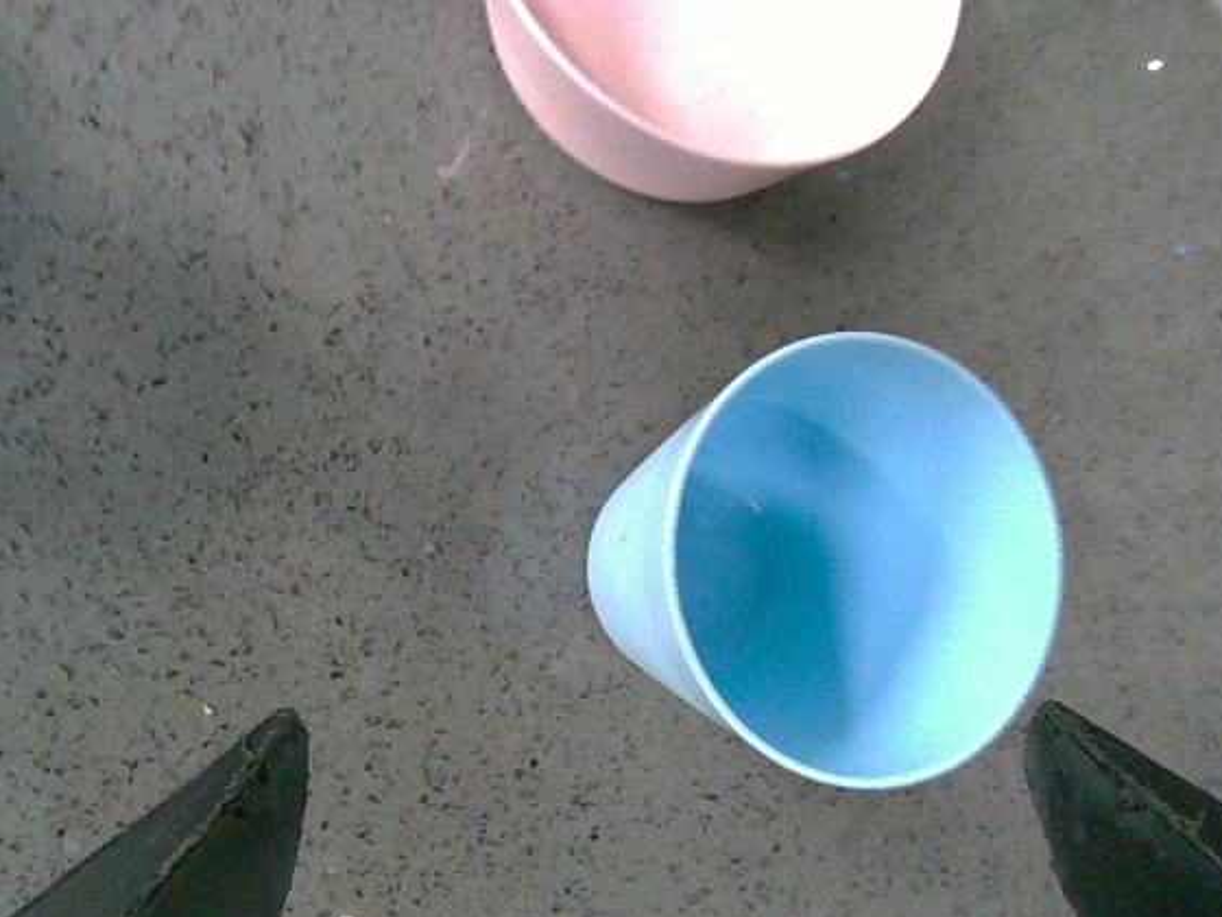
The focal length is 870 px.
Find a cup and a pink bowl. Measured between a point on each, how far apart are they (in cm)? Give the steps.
Cup: pixel (762, 551), depth ~ 22.3 cm
Pink bowl: pixel (686, 99), depth ~ 23.1 cm
Offset in the image plane ~ 12.2 cm
Depth offset = 23.1 - 22.3 = 0.8 cm
Total distance = sqrt(offset in the image plane**2 + depth offset**2) = sqrt(12.2**2 + 0.8**2) = 12.2 cm
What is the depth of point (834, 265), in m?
0.246
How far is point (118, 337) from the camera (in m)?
0.189
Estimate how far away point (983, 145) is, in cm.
26.7
